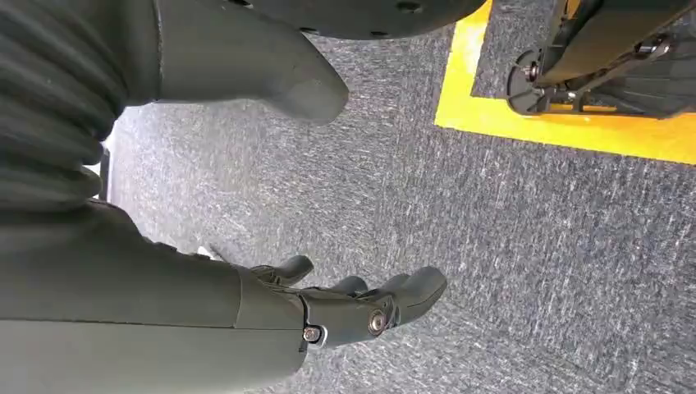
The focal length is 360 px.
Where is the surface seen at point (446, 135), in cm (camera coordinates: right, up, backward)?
(16.2, 10.6, -59.1)

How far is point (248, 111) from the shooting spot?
102.4 centimetres

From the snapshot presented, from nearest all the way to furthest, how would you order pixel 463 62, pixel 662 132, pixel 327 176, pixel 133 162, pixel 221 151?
pixel 662 132, pixel 463 62, pixel 327 176, pixel 221 151, pixel 133 162

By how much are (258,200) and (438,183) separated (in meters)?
0.56

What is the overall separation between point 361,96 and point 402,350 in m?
0.50

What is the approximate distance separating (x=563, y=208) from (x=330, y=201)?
0.45m

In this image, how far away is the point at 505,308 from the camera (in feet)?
1.70

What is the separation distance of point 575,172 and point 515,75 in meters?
0.16

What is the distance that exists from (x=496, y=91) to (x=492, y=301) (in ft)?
1.04

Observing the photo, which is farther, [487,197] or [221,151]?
[221,151]

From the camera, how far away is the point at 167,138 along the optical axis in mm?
1444

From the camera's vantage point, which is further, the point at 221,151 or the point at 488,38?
the point at 221,151

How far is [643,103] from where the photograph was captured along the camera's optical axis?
0.40 meters

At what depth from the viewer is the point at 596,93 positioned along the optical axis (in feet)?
1.38

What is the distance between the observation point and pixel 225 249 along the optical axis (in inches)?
44.00

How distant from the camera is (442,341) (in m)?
0.59

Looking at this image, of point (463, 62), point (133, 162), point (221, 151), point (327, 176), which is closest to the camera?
point (463, 62)

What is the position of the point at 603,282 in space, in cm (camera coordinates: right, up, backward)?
(31.7, -10.3, -43.6)

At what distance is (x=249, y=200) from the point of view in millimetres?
1019

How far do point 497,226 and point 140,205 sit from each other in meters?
1.69

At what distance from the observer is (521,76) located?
0.49 meters

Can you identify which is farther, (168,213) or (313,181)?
(168,213)

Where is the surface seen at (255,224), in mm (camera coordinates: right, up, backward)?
(-259, -69, -992)
